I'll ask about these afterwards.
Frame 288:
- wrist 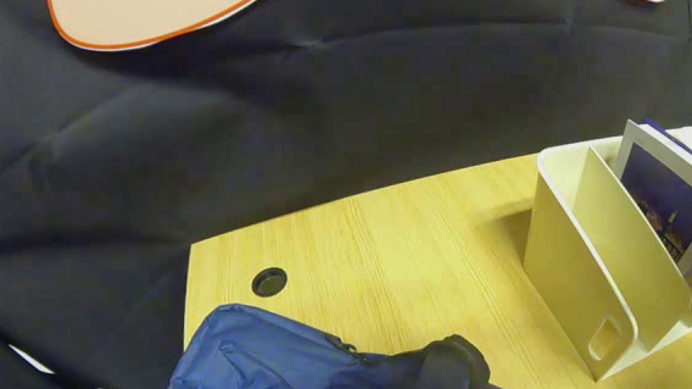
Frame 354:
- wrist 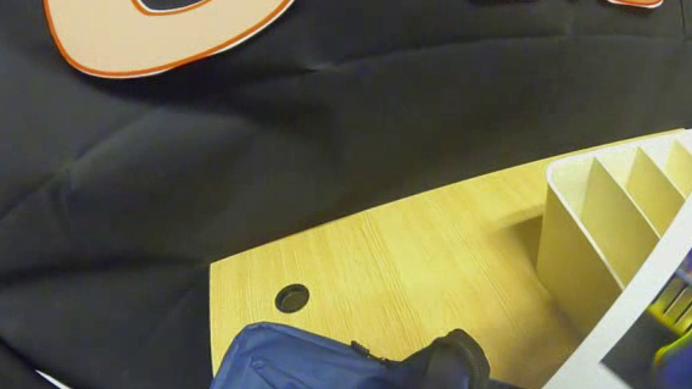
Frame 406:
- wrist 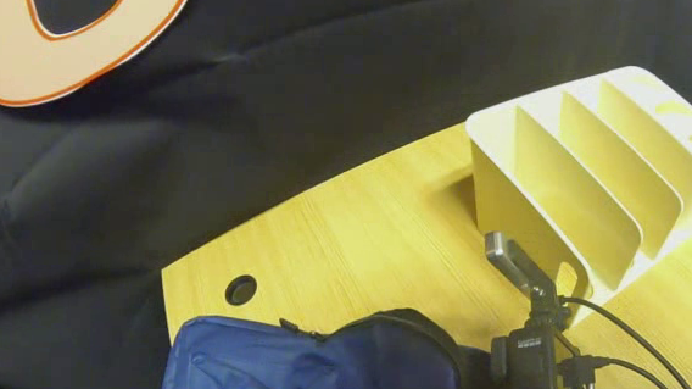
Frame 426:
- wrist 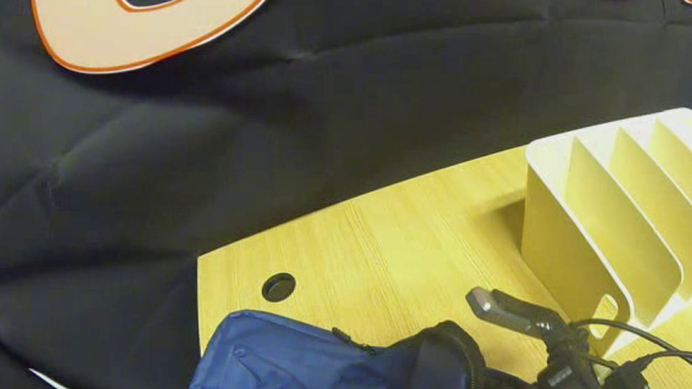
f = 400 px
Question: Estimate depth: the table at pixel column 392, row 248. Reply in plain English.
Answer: Estimated at 0.601 m.

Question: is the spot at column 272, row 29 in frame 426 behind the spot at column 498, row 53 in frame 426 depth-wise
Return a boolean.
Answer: False

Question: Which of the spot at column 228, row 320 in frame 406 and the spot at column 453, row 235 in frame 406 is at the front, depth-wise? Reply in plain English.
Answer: The spot at column 228, row 320 in frame 406 is closest.

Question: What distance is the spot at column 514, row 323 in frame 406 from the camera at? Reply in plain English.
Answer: 0.418 m or so.

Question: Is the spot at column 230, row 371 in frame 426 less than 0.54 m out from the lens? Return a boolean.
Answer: True

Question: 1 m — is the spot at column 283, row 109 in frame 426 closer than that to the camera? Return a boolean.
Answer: True

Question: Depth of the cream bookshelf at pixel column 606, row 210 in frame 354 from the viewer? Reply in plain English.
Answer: Estimated at 0.432 m.

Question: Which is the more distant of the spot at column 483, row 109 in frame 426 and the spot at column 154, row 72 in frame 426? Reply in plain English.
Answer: The spot at column 483, row 109 in frame 426 is more distant.

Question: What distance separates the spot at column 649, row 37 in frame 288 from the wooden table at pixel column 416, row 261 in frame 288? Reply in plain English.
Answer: That's roughly 0.580 m.

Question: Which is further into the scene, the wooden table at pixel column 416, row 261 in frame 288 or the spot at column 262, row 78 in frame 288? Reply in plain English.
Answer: The wooden table at pixel column 416, row 261 in frame 288 is the more distant one.

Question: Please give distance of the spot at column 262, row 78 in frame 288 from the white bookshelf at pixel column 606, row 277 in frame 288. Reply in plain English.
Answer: About 0.460 m.

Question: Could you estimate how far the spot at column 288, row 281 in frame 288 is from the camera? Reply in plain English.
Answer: About 0.571 m.

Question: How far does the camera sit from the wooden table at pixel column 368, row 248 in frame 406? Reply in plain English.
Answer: Roughly 0.577 m.

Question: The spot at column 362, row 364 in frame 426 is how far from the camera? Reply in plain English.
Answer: The depth is 0.364 m.

